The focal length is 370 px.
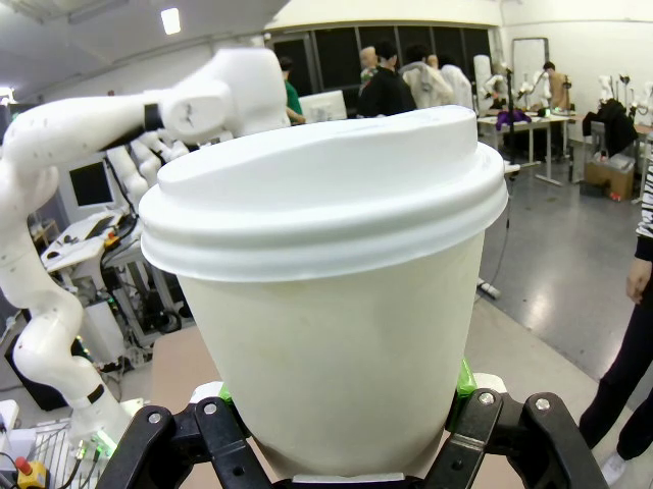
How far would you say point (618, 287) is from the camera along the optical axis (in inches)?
81.69

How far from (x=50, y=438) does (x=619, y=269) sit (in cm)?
345.7

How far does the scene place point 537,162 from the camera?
4.835 m

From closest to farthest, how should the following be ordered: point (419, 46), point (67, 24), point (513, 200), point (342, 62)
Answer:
point (67, 24), point (419, 46), point (513, 200), point (342, 62)

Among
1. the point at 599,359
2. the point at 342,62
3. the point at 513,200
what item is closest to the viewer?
the point at 599,359

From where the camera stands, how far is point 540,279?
2.392 m

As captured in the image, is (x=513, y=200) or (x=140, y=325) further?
(x=513, y=200)

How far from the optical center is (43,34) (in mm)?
2100

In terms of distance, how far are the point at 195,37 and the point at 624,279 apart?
6208 millimetres

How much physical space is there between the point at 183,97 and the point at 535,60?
7109mm

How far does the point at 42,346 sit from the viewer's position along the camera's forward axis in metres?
0.560

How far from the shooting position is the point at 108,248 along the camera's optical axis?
2041 mm

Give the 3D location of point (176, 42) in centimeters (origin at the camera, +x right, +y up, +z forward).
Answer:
(-234.7, 328.9, 484.3)

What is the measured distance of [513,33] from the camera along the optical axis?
563.5 centimetres

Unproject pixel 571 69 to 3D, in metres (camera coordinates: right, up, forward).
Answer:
(4.001, 2.975, 4.583)

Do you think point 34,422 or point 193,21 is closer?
point 34,422

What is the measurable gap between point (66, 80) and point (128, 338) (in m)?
4.881

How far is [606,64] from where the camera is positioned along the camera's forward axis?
3.839 meters

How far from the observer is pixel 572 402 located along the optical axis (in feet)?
4.418

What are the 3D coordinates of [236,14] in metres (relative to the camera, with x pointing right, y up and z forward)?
(-1.163, 3.078, 4.035)

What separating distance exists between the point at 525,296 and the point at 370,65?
2366 millimetres

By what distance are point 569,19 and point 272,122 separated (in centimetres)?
658.1

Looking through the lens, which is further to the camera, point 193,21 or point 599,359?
point 193,21
